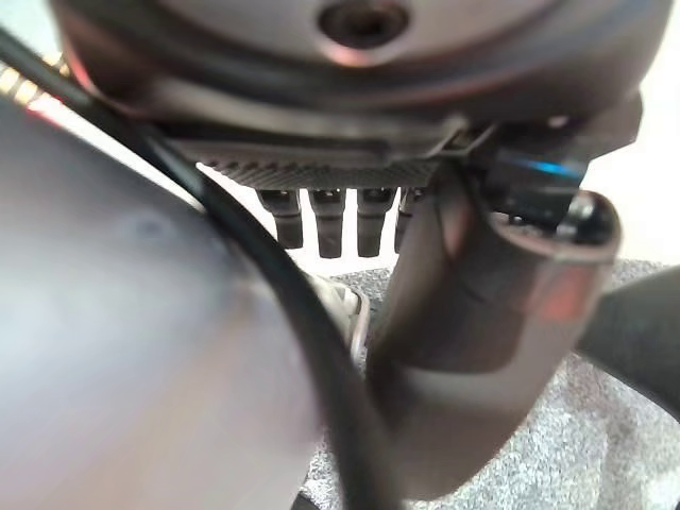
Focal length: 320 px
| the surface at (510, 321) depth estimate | 8.6 centimetres. |
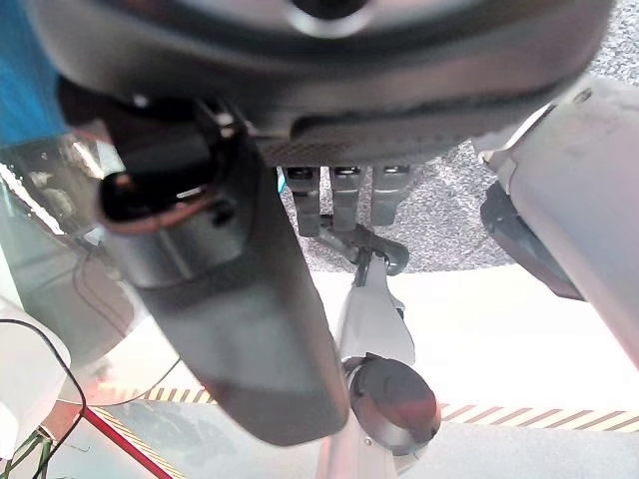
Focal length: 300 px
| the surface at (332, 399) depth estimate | 8.8 centimetres. |
